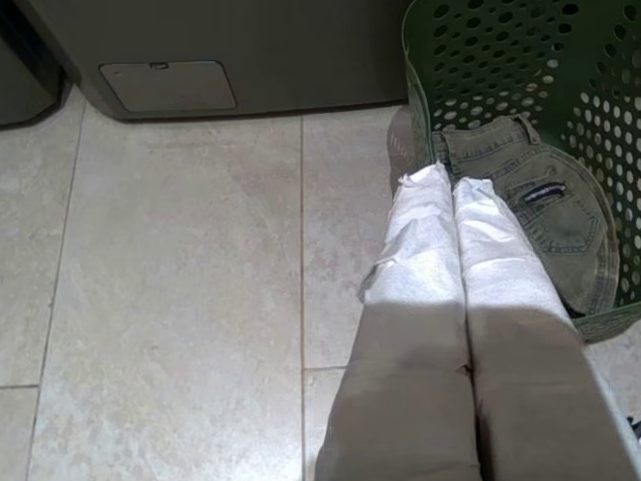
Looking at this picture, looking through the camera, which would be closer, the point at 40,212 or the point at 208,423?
the point at 208,423

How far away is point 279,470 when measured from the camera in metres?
0.779

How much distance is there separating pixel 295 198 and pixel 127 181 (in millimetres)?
247

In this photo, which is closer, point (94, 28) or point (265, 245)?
point (94, 28)

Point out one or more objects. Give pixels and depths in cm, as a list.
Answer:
- floor tiles [159,275]: 89.3 cm

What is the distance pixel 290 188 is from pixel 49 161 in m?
0.364

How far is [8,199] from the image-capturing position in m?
0.962

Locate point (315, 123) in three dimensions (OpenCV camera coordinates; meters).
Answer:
(-0.005, -0.179, 0.960)

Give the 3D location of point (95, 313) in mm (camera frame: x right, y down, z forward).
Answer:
(-296, 96, 881)

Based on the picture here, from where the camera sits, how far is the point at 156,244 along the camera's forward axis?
91.0 centimetres

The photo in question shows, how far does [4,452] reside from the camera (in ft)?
2.704

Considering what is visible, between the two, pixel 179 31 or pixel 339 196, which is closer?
pixel 179 31

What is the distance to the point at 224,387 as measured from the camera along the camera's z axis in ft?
2.708

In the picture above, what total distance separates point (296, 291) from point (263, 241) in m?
0.088

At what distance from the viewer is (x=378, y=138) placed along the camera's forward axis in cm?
93.9

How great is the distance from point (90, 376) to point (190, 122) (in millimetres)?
389

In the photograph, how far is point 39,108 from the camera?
0.970 meters

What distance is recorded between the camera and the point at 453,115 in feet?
2.754
